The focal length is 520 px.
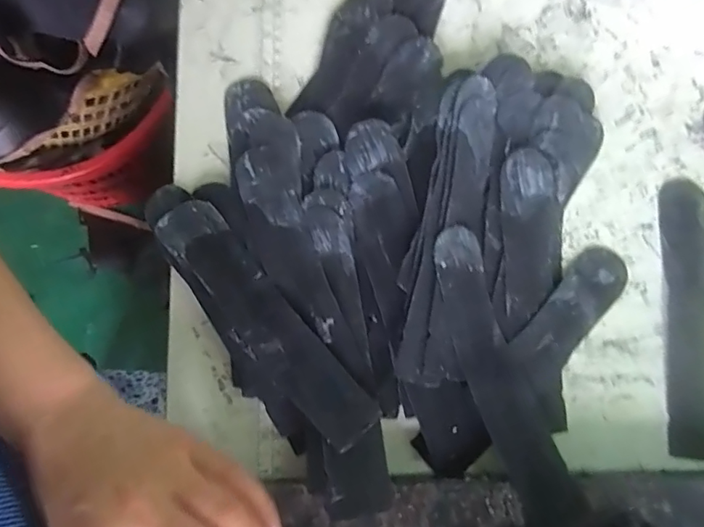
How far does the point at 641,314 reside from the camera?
344 mm

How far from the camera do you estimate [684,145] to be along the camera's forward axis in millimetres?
368

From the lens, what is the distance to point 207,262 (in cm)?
33.2

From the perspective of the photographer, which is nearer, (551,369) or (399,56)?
(551,369)

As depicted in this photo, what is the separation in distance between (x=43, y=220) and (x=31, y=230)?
0.105 feet

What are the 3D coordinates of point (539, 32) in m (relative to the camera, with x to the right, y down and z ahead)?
(0.140, -0.173, 0.384)

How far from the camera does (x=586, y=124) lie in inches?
14.00

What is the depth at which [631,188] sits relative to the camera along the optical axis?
0.361 m

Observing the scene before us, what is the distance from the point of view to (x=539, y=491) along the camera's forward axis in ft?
0.993

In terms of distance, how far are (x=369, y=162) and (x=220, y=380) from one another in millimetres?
172

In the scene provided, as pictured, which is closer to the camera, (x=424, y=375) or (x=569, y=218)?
(x=424, y=375)

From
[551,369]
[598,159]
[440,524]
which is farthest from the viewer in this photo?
[598,159]

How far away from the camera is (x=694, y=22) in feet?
1.246

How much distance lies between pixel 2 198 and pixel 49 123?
0.526 meters

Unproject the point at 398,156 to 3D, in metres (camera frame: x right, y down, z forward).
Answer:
(0.031, -0.071, 0.343)

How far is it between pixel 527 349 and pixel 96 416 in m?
0.252

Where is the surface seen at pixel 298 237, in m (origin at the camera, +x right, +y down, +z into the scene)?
(-0.035, -0.017, 0.338)

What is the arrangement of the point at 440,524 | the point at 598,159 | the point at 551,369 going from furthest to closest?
the point at 598,159, the point at 551,369, the point at 440,524

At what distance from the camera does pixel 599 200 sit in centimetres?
36.0

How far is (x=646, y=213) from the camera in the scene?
357 millimetres

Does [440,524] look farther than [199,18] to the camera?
No

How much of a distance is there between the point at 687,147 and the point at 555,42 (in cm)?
12.2

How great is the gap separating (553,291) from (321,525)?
0.667 feet
